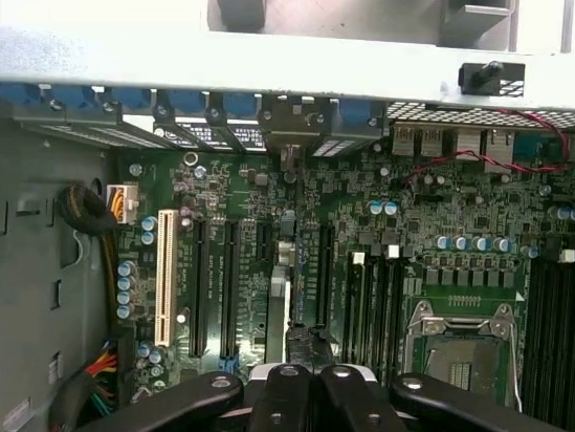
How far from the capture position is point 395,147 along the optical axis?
254 millimetres

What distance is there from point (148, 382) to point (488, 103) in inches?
10.19

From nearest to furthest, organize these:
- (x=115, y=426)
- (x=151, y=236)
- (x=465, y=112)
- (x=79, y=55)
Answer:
(x=115, y=426), (x=79, y=55), (x=465, y=112), (x=151, y=236)

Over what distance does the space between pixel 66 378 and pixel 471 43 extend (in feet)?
1.082

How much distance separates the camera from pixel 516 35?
0.288 metres

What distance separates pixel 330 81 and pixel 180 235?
0.587 feet

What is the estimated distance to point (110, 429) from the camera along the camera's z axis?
8.0 centimetres

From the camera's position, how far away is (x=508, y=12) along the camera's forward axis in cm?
24.4

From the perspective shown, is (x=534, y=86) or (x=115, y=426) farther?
(x=534, y=86)

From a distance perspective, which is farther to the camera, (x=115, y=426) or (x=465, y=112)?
(x=465, y=112)

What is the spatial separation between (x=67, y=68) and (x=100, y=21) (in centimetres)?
19.7

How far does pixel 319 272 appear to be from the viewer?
0.891 feet

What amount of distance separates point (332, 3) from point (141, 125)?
6.95 inches

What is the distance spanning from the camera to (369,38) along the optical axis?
282 mm

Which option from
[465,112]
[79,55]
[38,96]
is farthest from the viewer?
[465,112]

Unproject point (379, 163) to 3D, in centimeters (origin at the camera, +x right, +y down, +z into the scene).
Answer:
(6.0, -3.5, 26.9)

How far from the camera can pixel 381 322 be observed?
274mm

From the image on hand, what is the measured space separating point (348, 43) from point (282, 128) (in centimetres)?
4.9

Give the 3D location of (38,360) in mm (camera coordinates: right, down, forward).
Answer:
(-120, 70, 198)

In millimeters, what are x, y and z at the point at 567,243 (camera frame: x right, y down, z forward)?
(187, 19, 273)

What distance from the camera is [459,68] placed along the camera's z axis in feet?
0.392

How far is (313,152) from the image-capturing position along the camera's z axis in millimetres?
242

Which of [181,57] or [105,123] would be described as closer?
[181,57]
